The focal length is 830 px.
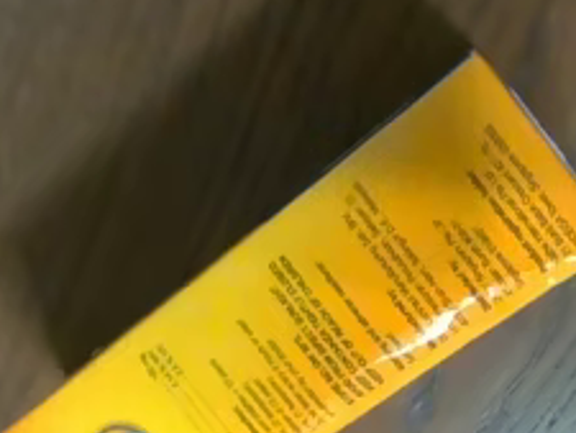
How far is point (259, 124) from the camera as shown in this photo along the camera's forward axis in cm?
20.6

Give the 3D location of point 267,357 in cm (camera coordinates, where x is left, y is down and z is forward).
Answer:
(0.4, 2.6, 15.3)

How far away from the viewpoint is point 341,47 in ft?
0.648

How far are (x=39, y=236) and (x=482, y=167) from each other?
0.133m

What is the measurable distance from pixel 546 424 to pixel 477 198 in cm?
8.7

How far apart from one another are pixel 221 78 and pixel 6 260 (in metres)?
0.081

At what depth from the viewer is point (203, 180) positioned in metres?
0.212

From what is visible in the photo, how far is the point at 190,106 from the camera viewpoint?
20.9 centimetres

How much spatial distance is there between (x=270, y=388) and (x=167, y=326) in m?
0.023

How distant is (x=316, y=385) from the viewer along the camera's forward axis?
0.152 metres

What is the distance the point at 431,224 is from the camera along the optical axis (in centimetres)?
14.3

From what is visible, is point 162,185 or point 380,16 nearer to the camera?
point 380,16

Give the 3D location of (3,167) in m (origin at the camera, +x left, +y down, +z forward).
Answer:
(0.076, -0.013, 0.225)

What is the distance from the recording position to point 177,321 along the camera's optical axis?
0.514ft

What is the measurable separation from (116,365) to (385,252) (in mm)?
57

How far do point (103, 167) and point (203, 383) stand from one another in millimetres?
82

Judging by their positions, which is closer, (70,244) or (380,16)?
(380,16)

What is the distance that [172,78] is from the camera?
20.9 centimetres

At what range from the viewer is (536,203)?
0.140 metres

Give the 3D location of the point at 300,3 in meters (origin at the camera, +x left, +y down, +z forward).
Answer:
(-0.003, -0.050, 0.198)
